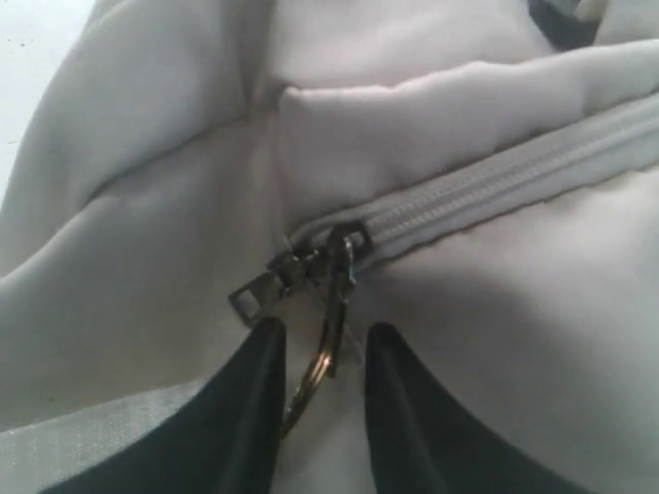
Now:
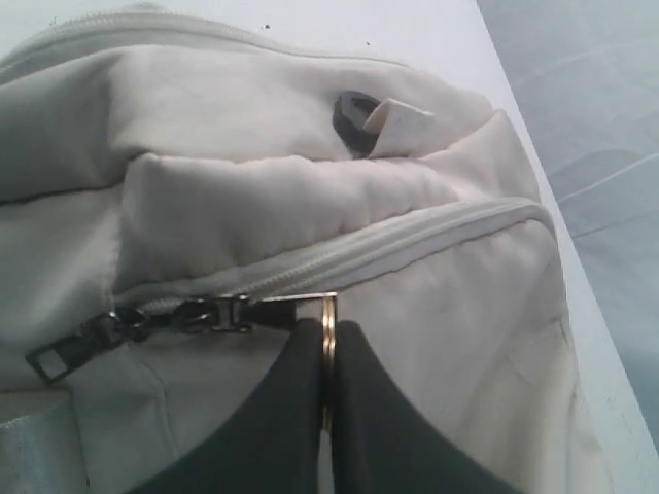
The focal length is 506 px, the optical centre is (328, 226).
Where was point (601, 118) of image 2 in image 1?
out of view
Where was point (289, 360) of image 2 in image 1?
on the gripper
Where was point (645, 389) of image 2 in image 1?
out of view
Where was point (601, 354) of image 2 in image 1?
out of view
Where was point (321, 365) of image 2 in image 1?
on the gripper
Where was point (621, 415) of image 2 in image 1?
out of view
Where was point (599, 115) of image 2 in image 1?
out of view
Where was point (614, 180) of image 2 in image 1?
out of view
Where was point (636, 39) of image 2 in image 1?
out of view
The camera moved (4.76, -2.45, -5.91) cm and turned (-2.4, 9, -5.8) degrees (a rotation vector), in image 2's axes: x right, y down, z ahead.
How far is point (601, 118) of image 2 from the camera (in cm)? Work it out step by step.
Same point in image 1: out of view, so can't triangulate
Estimated depth ≈ 55.0 cm
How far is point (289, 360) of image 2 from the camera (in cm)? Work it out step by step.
Same point in image 1: it moves with the camera, so can't triangulate
Estimated depth ≈ 9.5 cm
